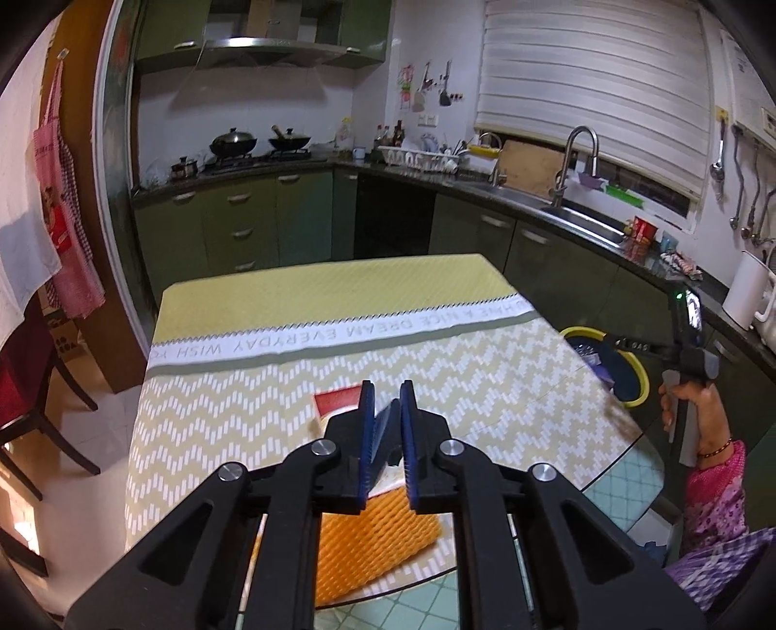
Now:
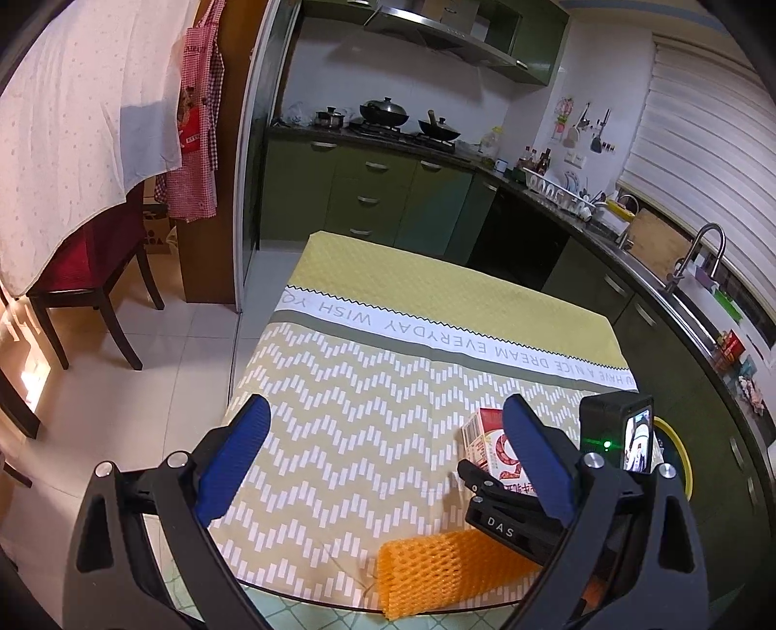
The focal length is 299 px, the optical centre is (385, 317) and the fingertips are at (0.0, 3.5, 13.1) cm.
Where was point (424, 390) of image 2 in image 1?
[274, 394]
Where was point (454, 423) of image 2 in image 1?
[307, 416]
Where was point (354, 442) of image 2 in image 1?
[218, 461]
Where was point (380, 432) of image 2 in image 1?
[239, 445]
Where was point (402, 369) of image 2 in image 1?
[251, 382]
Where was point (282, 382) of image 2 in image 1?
[157, 429]
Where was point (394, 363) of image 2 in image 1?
[244, 380]
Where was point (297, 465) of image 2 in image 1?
[179, 494]
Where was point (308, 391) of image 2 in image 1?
[176, 429]
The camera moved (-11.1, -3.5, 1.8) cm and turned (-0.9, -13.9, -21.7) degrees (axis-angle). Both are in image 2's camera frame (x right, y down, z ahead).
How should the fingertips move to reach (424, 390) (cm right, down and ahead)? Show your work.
Match in image 1: (274, 394)
Lens distortion: too large to triangulate
Depth by eye ≈ 31.3 cm
Right of the camera ≈ 4.2 cm
Down from the camera ≈ 7.8 cm
Offset = (right, down, depth) - fingertips = (4.2, 7.8, 31.3) - (0.0, 3.5, 13.1) = (4.2, 4.3, 18.2) cm
Would closing now pinch that exact spot? no
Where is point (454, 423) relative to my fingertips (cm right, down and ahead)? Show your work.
Match in image 1: (307, 416)
Lens distortion: too large to triangulate
Depth by eye ≈ 28.7 cm
Right of the camera ≈ 7.1 cm
Down from the camera ≈ 10.9 cm
Offset = (right, down, depth) - fingertips = (7.1, 10.9, 28.7) - (0.0, 3.5, 13.1) = (7.1, 7.4, 15.6) cm
Would closing now pinch that exact spot? no
